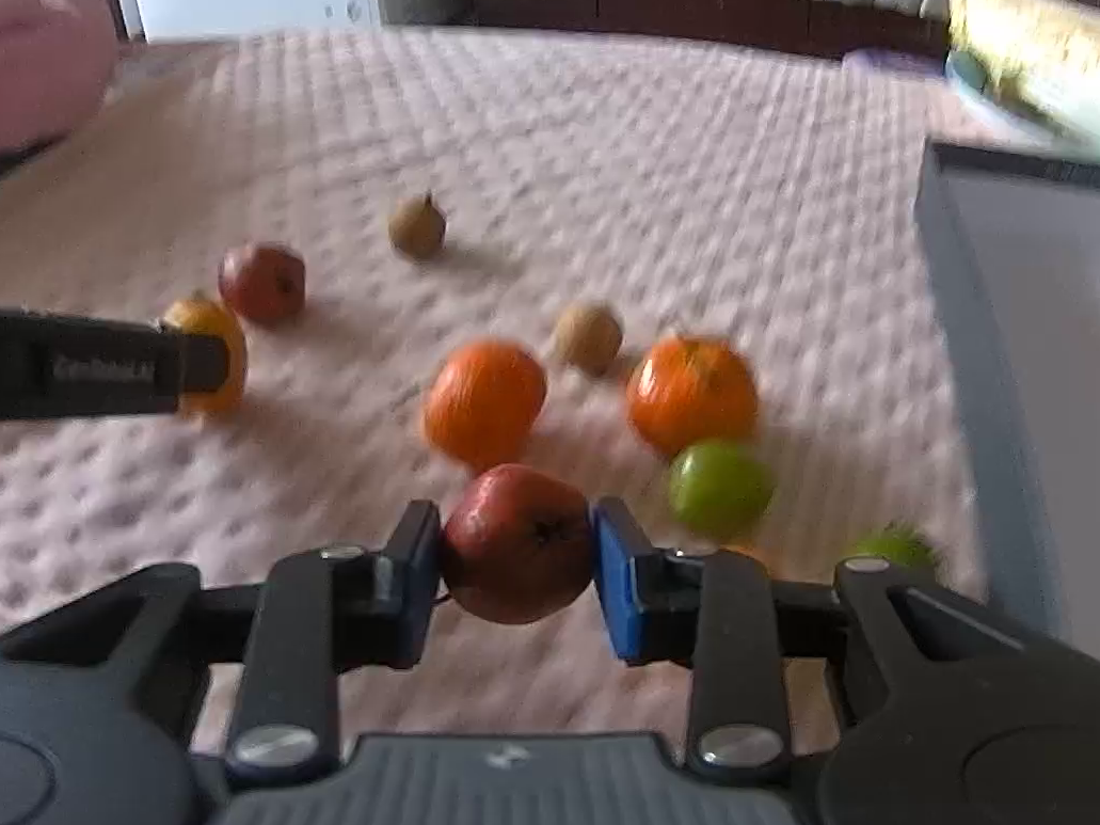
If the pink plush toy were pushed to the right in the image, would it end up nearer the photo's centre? yes
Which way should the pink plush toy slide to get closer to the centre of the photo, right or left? right
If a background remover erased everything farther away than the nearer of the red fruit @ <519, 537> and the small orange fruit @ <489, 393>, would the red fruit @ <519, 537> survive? yes
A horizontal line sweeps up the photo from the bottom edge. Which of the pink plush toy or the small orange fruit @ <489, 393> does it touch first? the small orange fruit
